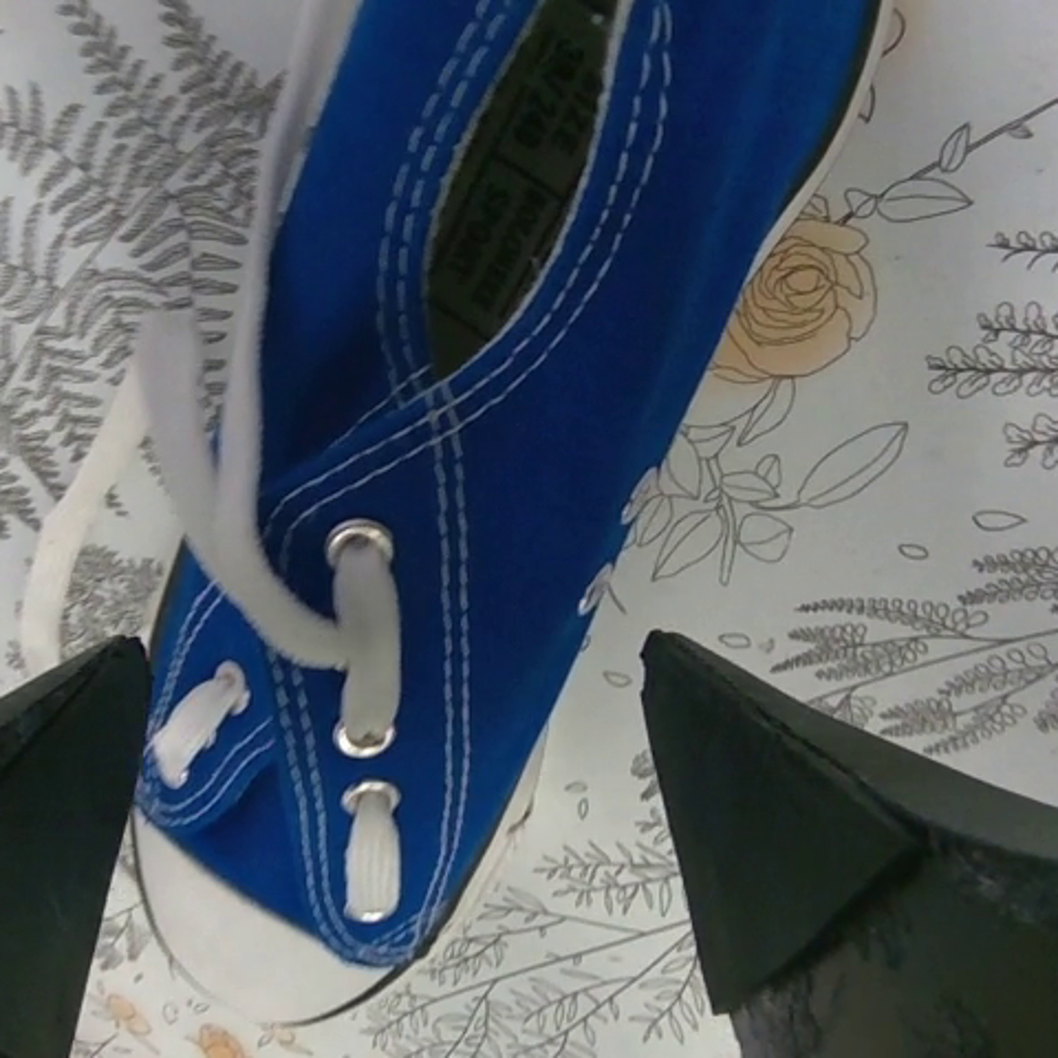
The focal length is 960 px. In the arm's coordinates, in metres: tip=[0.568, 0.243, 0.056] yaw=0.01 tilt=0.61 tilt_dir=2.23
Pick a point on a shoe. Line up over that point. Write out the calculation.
Shoe: pixel (514, 419)
Where the gripper would land: (394, 656)
Gap right in the picture ≈ 0.020 m
Gap up in the picture ≈ 0.042 m
Picture right, in the arm's axes = (cos(yaw), sin(yaw)) = (cos(0.01), sin(0.01)) = (1.000, 0.010)
Picture up, in the arm's axes = (-sin(yaw), cos(yaw)) = (-0.010, 1.000)
Move = gap right × picture right + gap up × picture up = 0.020 × (1.000, 0.010) + 0.042 × (-0.010, 1.000) = (0.020, 0.042) m
Target = tip + move = (0.568, 0.243) + (0.020, 0.042) = (0.588, 0.285) m
Distance to move = √(0.020² + 0.042²) = 0.047 m
Already lined up (within 0.02 m)? 0.047 ≥ 0.02, so no
